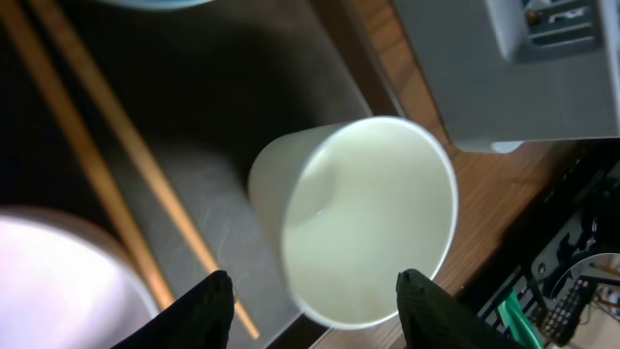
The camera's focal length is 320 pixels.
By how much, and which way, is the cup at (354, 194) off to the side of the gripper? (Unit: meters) Around 0.023 m to the right.
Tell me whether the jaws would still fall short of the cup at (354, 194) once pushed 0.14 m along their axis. no
